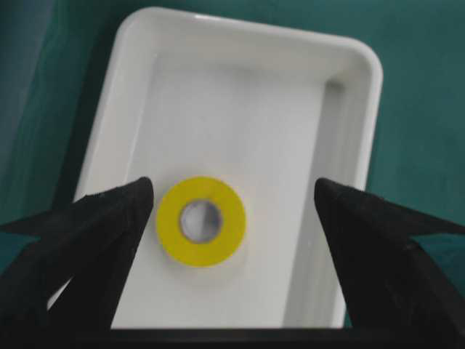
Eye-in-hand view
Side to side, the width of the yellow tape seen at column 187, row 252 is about 7.5 cm.
